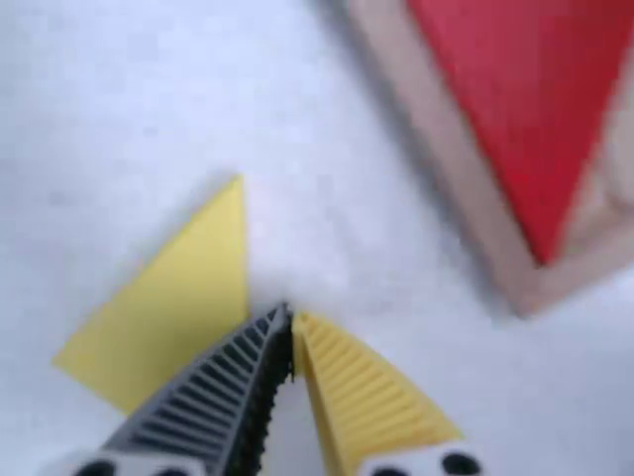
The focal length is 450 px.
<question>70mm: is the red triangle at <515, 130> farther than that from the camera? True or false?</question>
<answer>True</answer>
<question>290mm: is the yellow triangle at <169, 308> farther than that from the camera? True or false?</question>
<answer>False</answer>
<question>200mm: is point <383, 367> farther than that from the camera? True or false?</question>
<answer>False</answer>
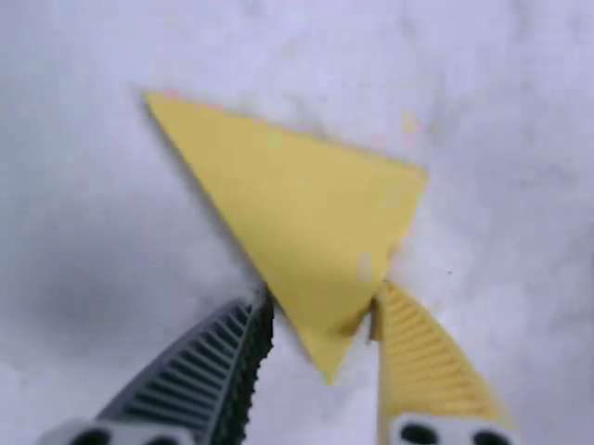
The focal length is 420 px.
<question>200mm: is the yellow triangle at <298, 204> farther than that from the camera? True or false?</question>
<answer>False</answer>
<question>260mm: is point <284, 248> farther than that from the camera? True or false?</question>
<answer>False</answer>
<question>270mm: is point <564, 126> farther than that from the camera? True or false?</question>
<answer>False</answer>
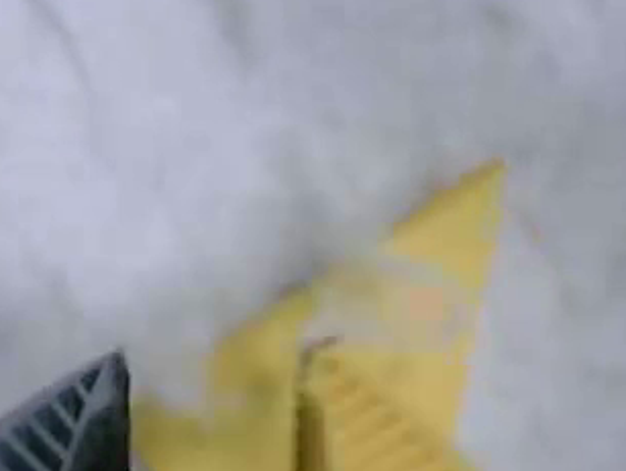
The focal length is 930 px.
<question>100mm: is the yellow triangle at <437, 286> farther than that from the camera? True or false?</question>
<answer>True</answer>
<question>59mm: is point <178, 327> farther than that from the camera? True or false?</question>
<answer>True</answer>
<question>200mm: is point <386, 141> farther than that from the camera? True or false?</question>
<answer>False</answer>
